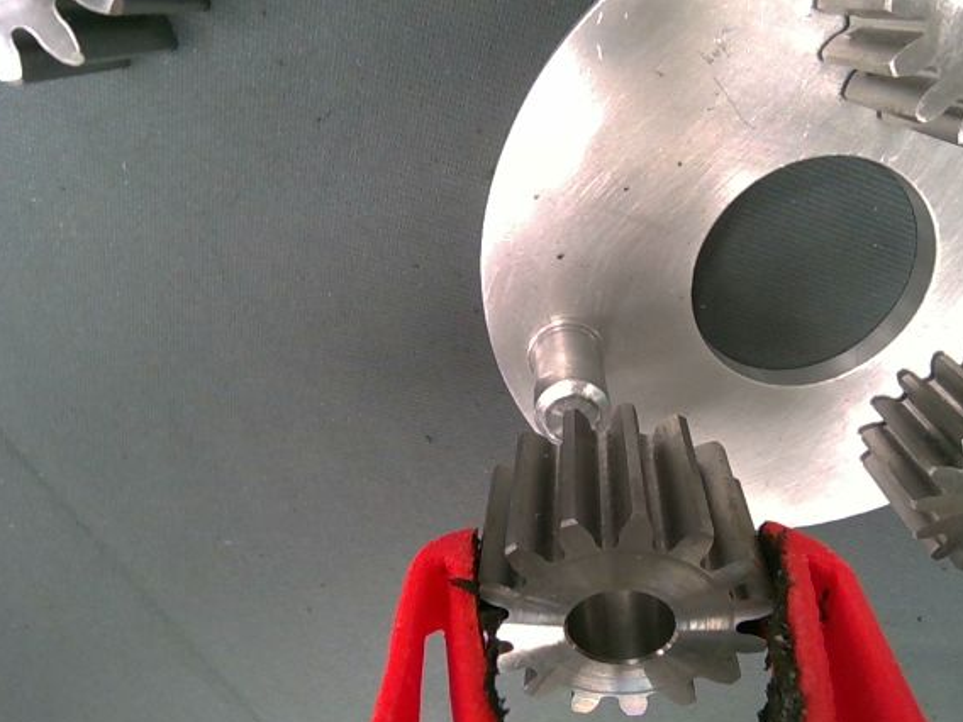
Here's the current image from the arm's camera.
What's the gear at <619, 566>'s width?
=> 3.6 centimetres.
Is the gear at <619, 566> farther from the camera than the bare peg at <565, 375>, or is it the other way around?
=> The bare peg.
Please compute the straight-line distance between the bare peg at <565, 375> and the plate at <673, 175>.
=> 4.3 centimetres.
